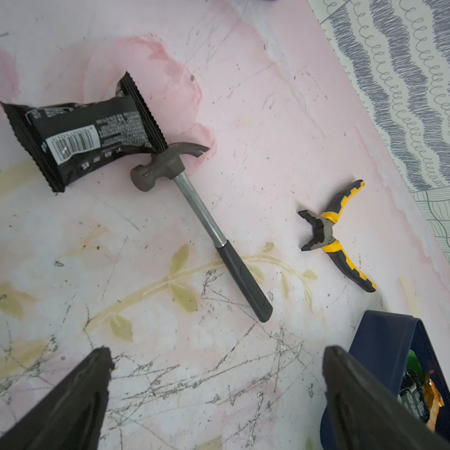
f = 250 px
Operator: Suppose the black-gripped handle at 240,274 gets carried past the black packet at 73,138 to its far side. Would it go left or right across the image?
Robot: left
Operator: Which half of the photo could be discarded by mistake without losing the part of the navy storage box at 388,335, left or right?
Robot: left
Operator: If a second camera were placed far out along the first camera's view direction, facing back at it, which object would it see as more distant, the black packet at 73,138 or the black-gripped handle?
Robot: the black packet
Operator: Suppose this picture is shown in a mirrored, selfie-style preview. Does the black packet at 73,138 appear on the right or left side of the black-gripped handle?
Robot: right
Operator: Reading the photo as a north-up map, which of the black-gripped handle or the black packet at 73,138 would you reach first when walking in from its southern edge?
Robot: the black-gripped handle
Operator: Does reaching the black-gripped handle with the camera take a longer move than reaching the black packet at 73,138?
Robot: yes
